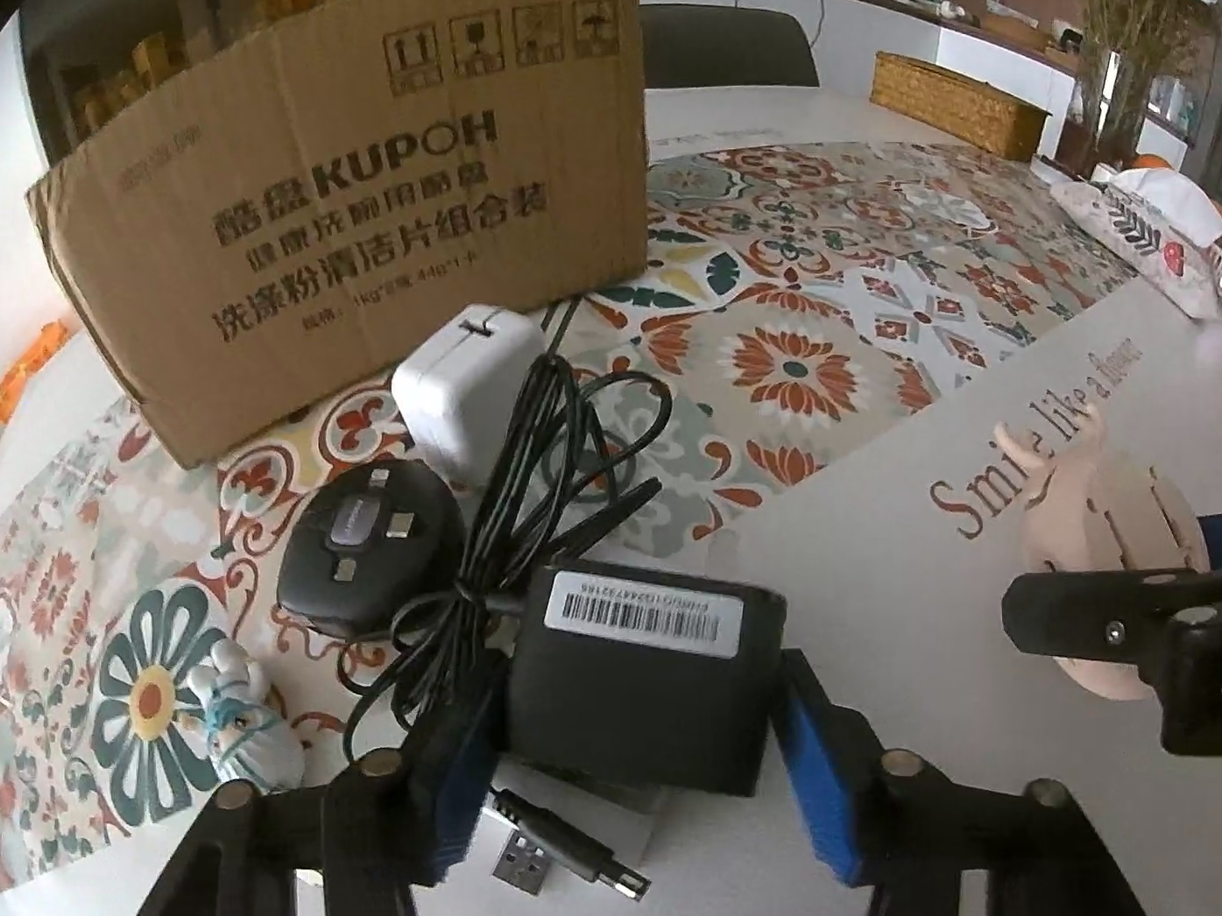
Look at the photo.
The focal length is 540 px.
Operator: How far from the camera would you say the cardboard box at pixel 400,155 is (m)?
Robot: About 0.135 m
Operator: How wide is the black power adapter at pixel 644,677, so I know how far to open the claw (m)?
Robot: About 0.051 m
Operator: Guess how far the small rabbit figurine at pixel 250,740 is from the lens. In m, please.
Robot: About 0.098 m
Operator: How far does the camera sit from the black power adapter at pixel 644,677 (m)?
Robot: About 0.097 m
